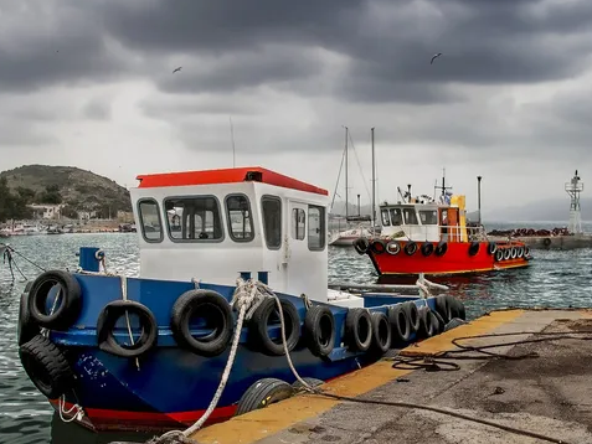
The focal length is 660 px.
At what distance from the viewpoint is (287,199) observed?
8.85 m

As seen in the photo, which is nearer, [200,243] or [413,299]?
[200,243]

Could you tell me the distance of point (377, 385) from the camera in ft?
22.8

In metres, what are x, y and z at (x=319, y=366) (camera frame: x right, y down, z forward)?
(0.31, 1.89, 8.62)

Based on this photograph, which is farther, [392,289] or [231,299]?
[392,289]

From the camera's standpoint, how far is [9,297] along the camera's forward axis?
27.0 meters

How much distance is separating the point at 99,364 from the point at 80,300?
70 centimetres

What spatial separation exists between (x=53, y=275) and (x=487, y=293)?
2385 centimetres

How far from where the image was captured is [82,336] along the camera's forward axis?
22.4 ft

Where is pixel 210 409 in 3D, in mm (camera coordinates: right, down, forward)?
(-707, 1556, 5488)

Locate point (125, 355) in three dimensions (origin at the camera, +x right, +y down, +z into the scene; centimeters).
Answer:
(-167, 131, 655)

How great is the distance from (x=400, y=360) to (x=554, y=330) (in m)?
3.71

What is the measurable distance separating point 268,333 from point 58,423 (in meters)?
3.65

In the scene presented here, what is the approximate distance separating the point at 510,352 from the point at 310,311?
2758 mm

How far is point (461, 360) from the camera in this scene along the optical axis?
8210mm

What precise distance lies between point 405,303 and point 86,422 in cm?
535

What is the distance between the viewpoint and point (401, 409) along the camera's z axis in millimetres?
5831

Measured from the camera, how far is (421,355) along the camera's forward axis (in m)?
8.53

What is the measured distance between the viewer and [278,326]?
771cm

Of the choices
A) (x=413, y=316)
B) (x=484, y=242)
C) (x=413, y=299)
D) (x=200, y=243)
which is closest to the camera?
(x=200, y=243)

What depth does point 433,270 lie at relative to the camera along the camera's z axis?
33.1 metres

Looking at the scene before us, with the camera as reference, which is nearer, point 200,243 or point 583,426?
point 583,426

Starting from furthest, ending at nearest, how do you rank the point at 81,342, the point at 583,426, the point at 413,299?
the point at 413,299 > the point at 81,342 > the point at 583,426
